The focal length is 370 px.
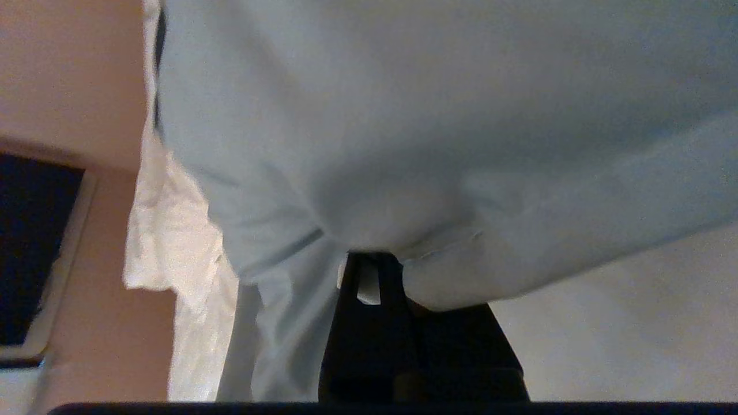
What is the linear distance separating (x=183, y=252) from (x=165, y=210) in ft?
0.426

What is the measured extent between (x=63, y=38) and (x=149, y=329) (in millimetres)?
1583

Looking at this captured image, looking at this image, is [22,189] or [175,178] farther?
[22,189]

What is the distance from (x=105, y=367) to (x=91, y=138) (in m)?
1.354

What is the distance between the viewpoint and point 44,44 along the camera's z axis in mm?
1784

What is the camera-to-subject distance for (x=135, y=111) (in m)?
2.205

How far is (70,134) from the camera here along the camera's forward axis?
222.1 cm

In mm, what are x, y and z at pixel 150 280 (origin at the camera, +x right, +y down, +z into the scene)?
(-883, 293, 1478)

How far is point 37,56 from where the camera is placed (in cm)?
182.1

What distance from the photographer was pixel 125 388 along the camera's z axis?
194.8 centimetres

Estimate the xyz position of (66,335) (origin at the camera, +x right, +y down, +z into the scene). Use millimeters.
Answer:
(-1590, 672, 1923)

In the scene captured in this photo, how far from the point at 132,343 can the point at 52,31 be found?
1638 millimetres

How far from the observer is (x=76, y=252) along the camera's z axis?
213.9 centimetres

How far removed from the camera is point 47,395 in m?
1.769

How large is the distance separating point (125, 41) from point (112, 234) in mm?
1163

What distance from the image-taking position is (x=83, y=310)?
6.628 feet

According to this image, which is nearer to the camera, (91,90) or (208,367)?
(208,367)

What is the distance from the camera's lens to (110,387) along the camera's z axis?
1.912 m

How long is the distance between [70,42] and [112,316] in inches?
57.20

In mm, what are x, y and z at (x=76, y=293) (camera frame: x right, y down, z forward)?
(-1634, 477, 2043)
